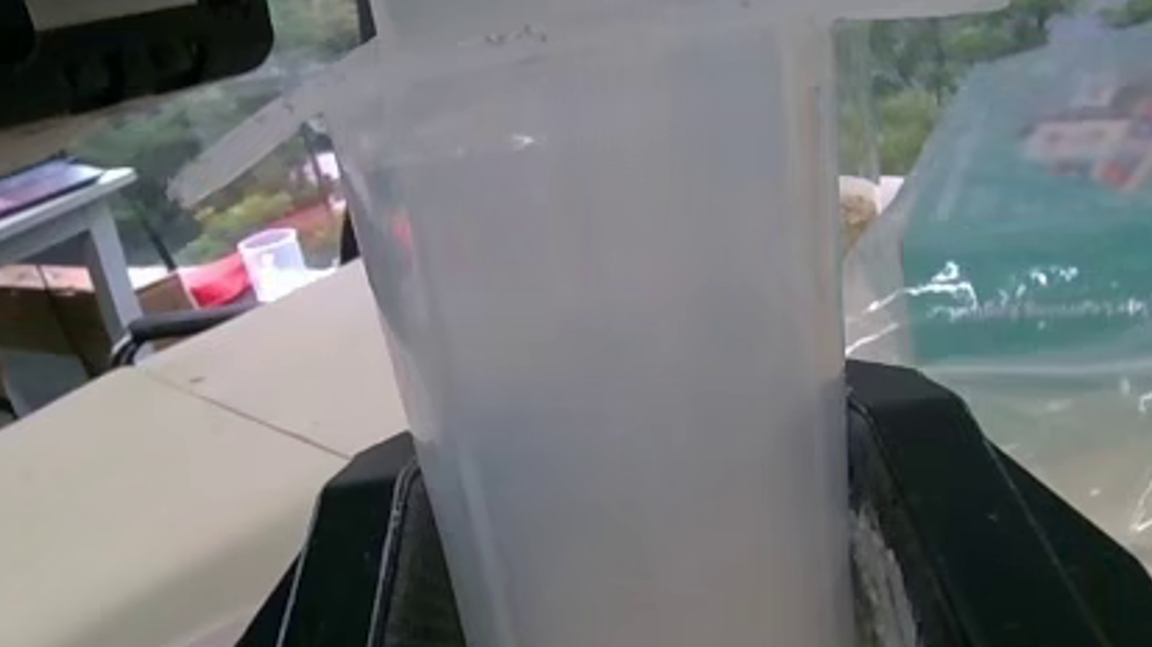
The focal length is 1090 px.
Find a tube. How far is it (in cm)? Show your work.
Pixel: (615, 483)
Opposite edges: (385, 338), (837, 293)
Size in the image = sqrt((837 - 385)^2 + (338 - 293)^2) = 454 px
True size ≈ 3.2 cm
Depth = focal length * true size / size in the image = 1090 * 3.2 / 454 = 7.7 cm
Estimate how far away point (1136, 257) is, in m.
0.359
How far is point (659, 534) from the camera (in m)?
0.075
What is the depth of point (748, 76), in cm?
6.8
